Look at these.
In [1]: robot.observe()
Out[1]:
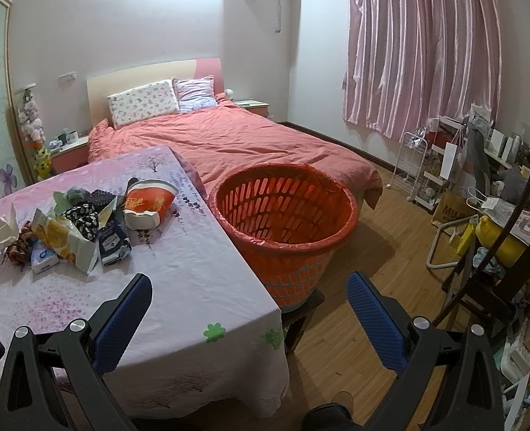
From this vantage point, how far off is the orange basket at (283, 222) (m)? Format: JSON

{"value_m": 0.57}

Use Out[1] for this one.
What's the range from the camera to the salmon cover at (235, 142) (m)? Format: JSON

{"value_m": 1.33}

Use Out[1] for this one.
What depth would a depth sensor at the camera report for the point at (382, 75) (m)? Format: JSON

{"value_m": 1.80}

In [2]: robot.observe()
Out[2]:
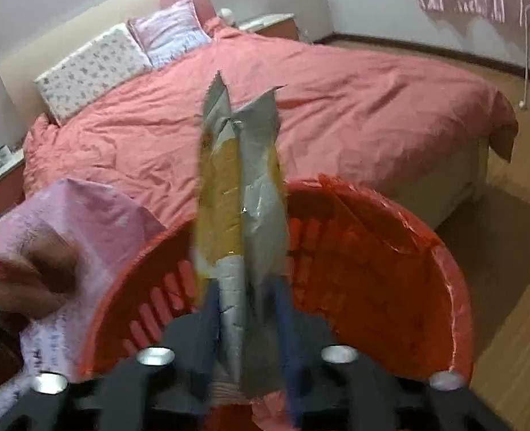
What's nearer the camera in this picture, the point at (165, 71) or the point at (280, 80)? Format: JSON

{"value": "point at (280, 80)"}

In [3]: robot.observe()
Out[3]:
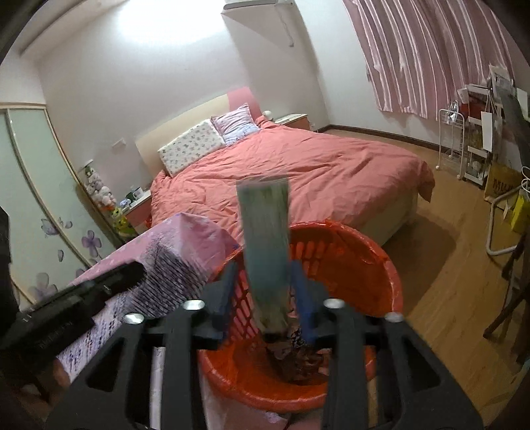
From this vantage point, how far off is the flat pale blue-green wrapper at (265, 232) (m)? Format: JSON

{"value_m": 0.12}

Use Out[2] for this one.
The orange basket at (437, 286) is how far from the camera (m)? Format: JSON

{"value_m": 0.19}

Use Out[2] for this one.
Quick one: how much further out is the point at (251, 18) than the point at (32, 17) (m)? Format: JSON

{"value_m": 0.78}

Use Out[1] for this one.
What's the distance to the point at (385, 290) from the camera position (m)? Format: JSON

{"value_m": 1.04}

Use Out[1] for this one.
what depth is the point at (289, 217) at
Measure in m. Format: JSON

{"value_m": 0.57}

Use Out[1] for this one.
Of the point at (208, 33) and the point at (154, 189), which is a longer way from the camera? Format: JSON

{"value": "point at (208, 33)"}

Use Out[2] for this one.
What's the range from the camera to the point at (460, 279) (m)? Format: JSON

{"value_m": 0.18}

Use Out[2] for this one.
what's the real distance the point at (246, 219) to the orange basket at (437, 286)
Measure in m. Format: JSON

{"value_m": 0.14}

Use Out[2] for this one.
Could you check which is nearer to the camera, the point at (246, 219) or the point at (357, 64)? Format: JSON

{"value": "point at (246, 219)"}

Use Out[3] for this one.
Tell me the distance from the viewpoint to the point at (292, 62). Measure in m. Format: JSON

{"value_m": 2.15}

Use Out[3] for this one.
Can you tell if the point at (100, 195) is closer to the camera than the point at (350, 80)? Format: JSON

{"value": true}

